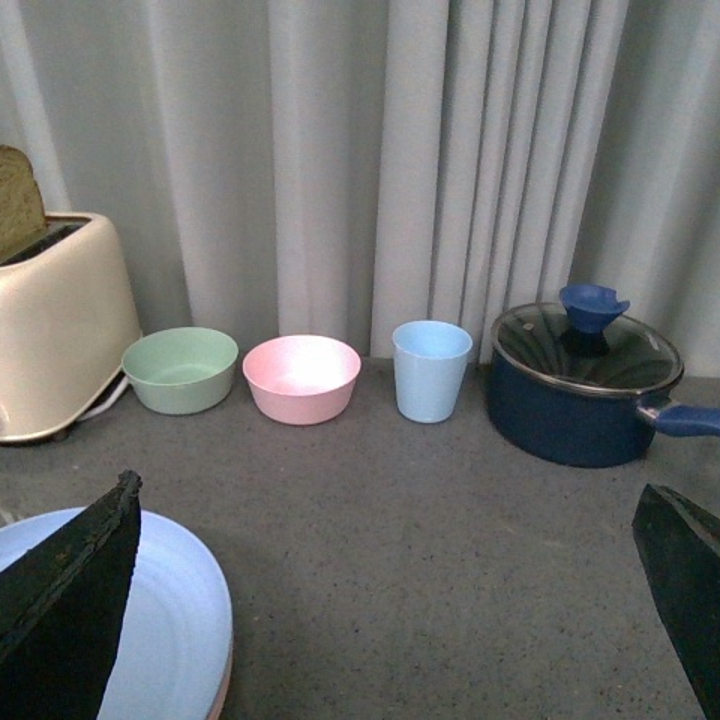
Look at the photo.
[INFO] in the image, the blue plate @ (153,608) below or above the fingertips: below
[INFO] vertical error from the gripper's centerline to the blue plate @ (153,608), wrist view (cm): 26 down
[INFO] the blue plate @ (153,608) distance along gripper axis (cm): 18
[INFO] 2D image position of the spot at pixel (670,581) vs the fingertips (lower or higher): lower
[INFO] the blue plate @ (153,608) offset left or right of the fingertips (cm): 12 to the left
